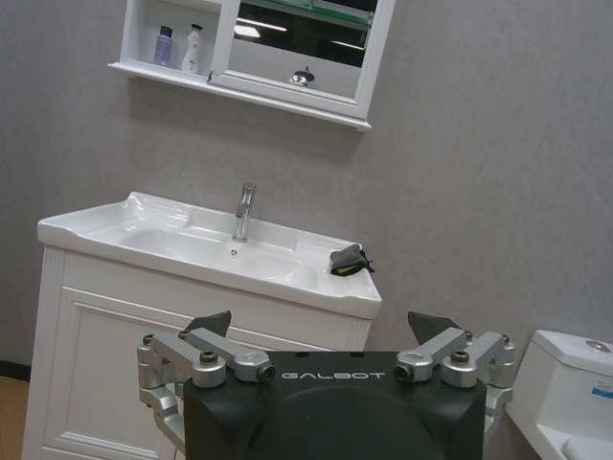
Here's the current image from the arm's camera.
[request] Camera distance of the crumpled dark cloth at x=347, y=260?
A) 1744 mm
B) 1104 mm
C) 443 mm
D) 699 mm
[reply] B)
[request] Say which is nearer to the lens: the surface at x=83, y=54 or the surface at x=90, y=425.
A) the surface at x=83, y=54
B) the surface at x=90, y=425
[reply] B)
[request] The surface at x=114, y=48 and the crumpled dark cloth at x=347, y=260: distance?
A) 997 mm
B) 123 mm
C) 497 mm
D) 248 mm
[reply] A)
[request] Has the surface at x=178, y=27 got more than 800 mm of space between it and the camera?
A) Yes
B) No
[reply] A)
[request] Give me the depth of the surface at x=288, y=148.
A) 1209 mm
B) 736 mm
[reply] A)
[request] Between the surface at x=288, y=148 and the surface at x=192, y=77, what's the distance?
A) 2449 mm
B) 1289 mm
C) 357 mm
D) 678 mm
[reply] C)
[request] distance from the surface at x=605, y=423 to the surface at x=83, y=54?
A) 981 mm
B) 4215 mm
C) 2033 mm
[reply] C)
[request] Guess how far the surface at x=192, y=77 is from the lens.
A) 2125 mm
B) 1089 mm
[reply] B)
